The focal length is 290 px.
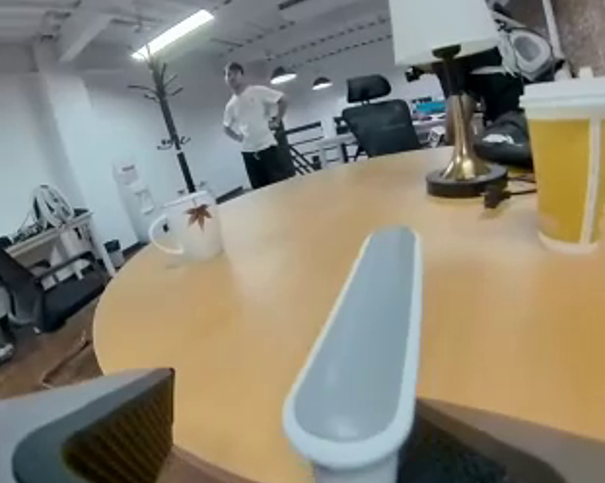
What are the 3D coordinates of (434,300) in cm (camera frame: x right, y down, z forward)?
(9.7, 4.4, 20.6)

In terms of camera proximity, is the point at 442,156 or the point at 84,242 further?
the point at 84,242

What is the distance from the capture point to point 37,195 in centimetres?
195.8

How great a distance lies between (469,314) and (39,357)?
100.70 inches

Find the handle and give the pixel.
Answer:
(356, 330)

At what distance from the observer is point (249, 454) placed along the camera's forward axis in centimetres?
12.6

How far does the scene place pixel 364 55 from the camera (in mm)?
4493

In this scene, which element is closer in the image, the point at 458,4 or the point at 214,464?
the point at 214,464

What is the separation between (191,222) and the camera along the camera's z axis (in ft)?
1.24

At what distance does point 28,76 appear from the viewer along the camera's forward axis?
7.588 ft

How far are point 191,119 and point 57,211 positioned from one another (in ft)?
11.05

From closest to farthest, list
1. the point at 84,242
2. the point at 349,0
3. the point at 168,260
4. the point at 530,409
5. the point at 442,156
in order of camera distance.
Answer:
the point at 530,409 → the point at 168,260 → the point at 442,156 → the point at 84,242 → the point at 349,0

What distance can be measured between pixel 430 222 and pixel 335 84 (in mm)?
5324

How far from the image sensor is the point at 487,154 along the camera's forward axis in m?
0.54

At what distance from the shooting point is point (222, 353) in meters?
0.21

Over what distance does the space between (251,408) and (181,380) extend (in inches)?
2.53

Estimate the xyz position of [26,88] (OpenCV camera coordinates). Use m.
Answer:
(-3.164, -1.771, 2.321)

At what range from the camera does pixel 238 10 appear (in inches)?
135.29
